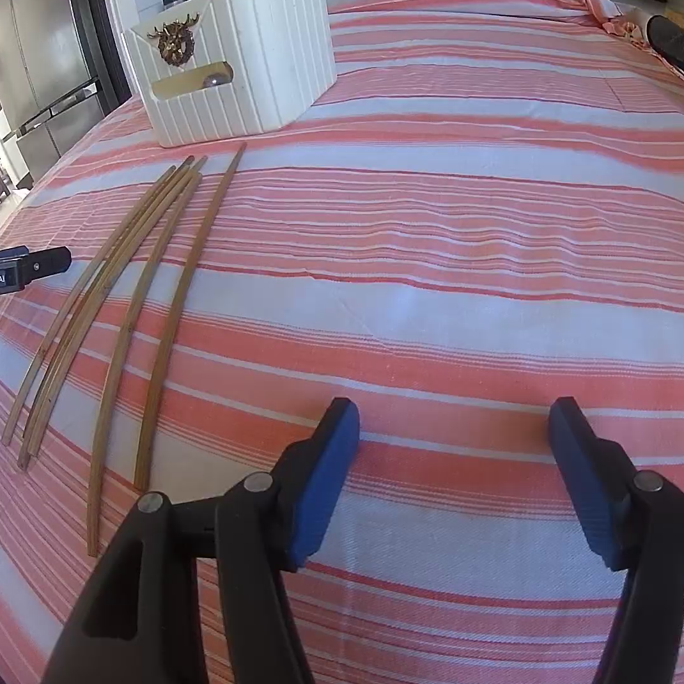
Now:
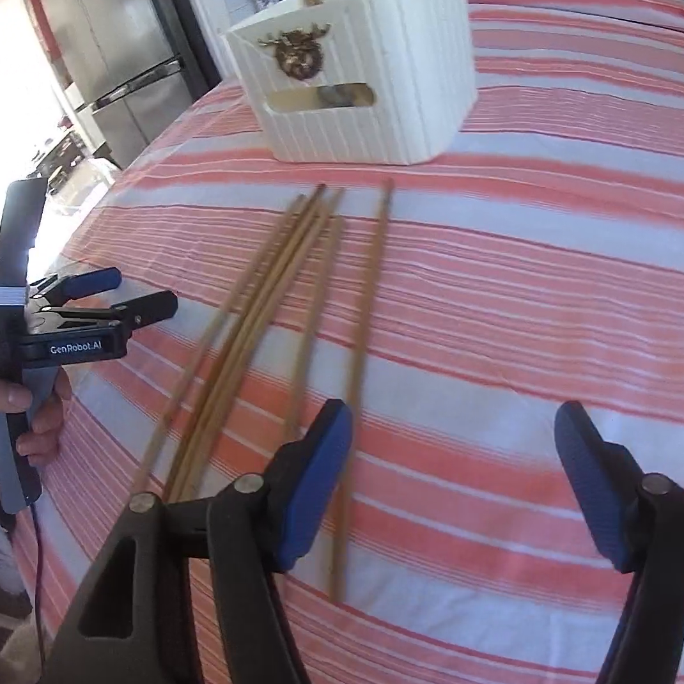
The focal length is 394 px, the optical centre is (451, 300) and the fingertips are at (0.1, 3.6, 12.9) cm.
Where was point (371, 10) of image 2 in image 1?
out of view
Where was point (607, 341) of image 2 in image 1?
[409, 231]
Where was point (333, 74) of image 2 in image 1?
[201, 57]
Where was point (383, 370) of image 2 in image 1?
[205, 277]
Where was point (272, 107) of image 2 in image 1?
[156, 95]
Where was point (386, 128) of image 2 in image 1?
[243, 101]
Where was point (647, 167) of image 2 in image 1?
[479, 109]
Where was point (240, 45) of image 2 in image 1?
[134, 40]
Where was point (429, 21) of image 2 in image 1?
[280, 6]
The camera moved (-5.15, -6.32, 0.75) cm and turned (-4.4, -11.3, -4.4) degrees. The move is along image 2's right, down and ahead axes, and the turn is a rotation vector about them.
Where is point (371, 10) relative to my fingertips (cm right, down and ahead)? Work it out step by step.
In image 1: out of view, so can't triangulate
Estimated depth ~ 16.9 cm
Right of the camera ~ -4.4 cm
Down from the camera ~ -15.9 cm
Offset = (right, down, depth) - fingertips = (-4.4, -15.9, 16.9) - (0.1, 3.6, 12.9) = (-4.5, -19.5, 4.0) cm
Is that point where the fingertips would close? no
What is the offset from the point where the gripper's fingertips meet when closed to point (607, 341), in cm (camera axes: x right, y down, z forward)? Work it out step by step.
In image 1: (409, 231)
Lens distortion: small
With the camera's turn undone = (409, 231) rotated by (4.4, 11.3, 4.4) degrees = (494, 199)
Disparity in y = 199 - 341 = -142 px
Pixels from centre = 199 - 300 = -101 px
Depth = (focal length * move down - pixels from centre * move ahead) / disparity = (394 * (-6.32) - (-101) * 0.75) / (-142) = (-2490.08 - (-75.75)) / (-142) = -2414.33 / (-142) = 17.0 cm
Right of the camera ~ 7.1 cm
Down from the camera ~ 1.9 cm
Offset = (right, down, depth) - fingertips = (7.1, 1.9, 17.0) - (0.1, 3.6, 12.9) = (7.0, -1.7, 4.1) cm
Is that point where the fingertips would close? no
